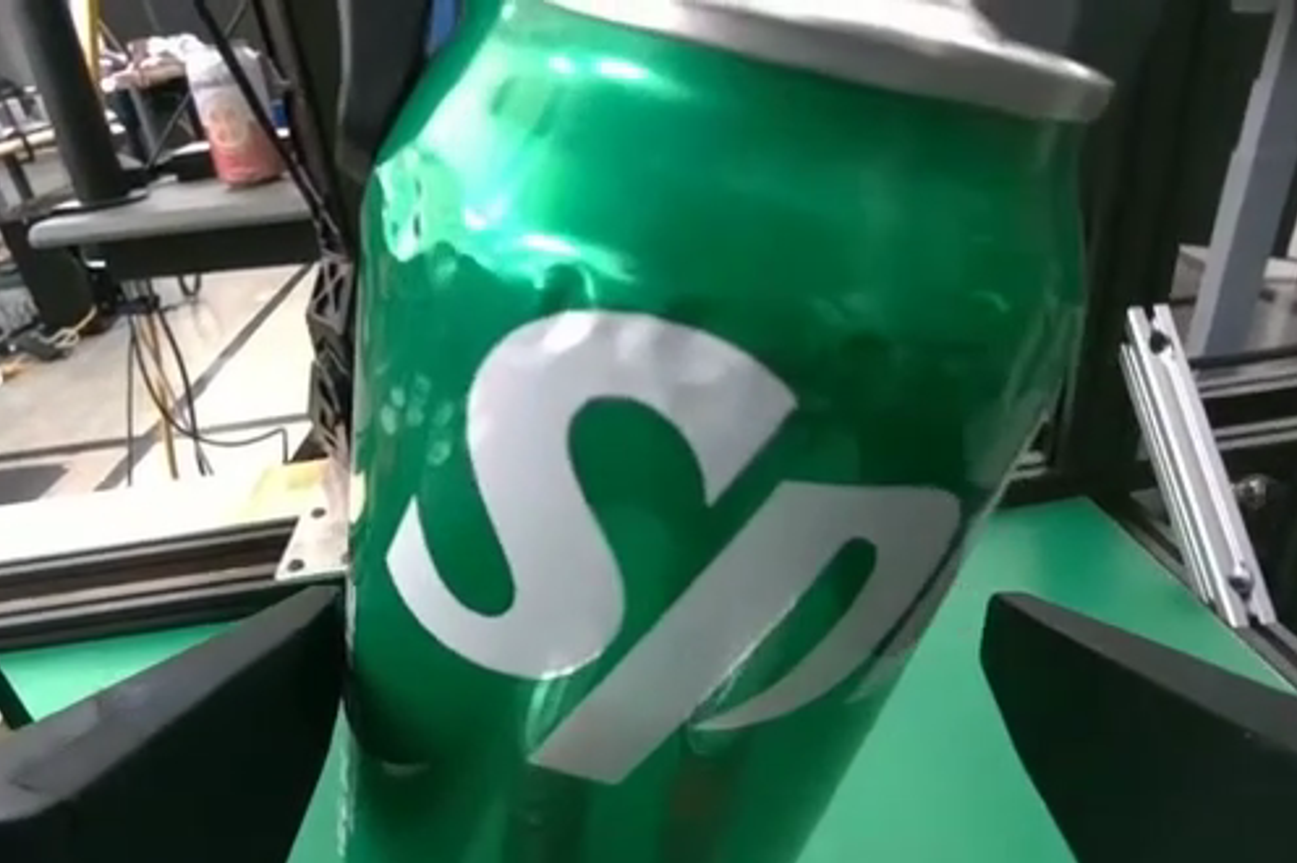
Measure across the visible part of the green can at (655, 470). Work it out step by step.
True size: about 5.7 cm
Endpoints: (355, 460), (1000, 483)
Apparent size = sqrt((1000 - 355)^2 + (483 - 460)^2) = 645 px
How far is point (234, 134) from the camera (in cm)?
78.9
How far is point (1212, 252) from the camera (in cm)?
192.8
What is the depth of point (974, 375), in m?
0.06
